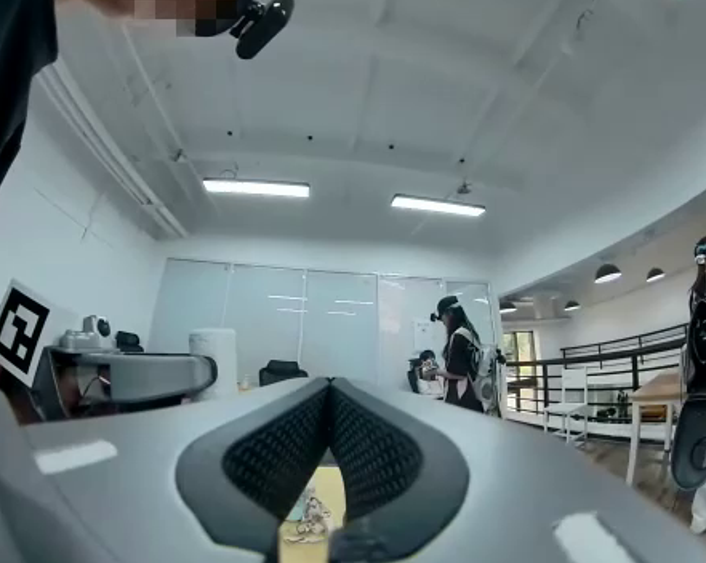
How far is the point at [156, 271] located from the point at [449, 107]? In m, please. Roughly 4.35 metres
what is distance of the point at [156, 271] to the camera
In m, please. Roughly 2.86 metres
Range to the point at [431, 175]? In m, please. Roughly 2.99 metres
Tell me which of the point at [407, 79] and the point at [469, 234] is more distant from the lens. The point at [469, 234]
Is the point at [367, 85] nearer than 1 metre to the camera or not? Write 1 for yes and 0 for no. 0
